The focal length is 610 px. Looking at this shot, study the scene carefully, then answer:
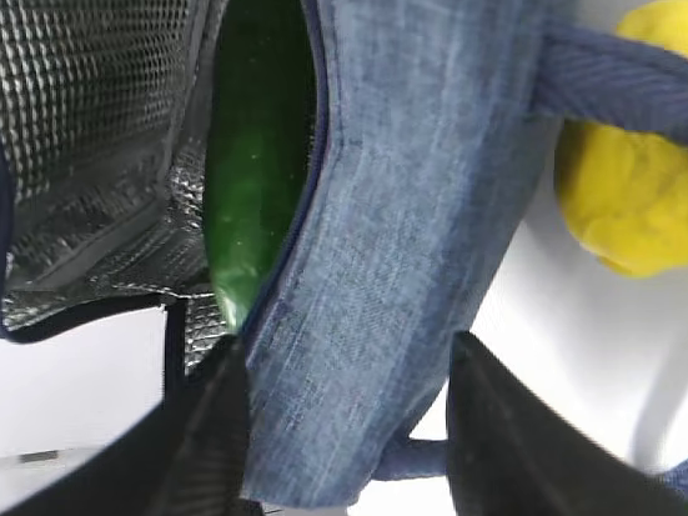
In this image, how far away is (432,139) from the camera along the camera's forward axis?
0.131 m

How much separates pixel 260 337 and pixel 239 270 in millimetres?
61

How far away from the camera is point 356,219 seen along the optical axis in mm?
149

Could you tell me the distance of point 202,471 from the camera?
8.8 centimetres

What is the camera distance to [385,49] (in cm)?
12.7

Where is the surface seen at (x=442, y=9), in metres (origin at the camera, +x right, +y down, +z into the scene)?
(0.019, -0.047, 0.117)

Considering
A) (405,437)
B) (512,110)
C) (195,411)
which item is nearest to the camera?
(195,411)

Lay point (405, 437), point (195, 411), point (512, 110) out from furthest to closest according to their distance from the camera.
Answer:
point (405, 437)
point (512, 110)
point (195, 411)

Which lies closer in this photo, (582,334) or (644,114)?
(644,114)

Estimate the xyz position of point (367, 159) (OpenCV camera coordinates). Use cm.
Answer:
(0.6, -2.3, 14.2)

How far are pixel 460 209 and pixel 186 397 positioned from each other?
73 millimetres

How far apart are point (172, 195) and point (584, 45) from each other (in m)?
0.241

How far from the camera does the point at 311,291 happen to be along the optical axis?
0.533 ft

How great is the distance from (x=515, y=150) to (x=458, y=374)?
0.177 ft

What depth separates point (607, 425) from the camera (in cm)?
20.4

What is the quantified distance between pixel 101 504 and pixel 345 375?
4.03 inches

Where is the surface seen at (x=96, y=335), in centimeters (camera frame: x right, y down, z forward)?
(-31.3, 9.8, 78.5)

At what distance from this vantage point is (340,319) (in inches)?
6.35

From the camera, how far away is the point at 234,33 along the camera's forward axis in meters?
0.250

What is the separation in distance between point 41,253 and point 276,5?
131 mm

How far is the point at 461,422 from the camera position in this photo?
10.2 cm

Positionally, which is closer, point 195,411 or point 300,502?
point 195,411

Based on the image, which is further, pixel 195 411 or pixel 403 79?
pixel 403 79
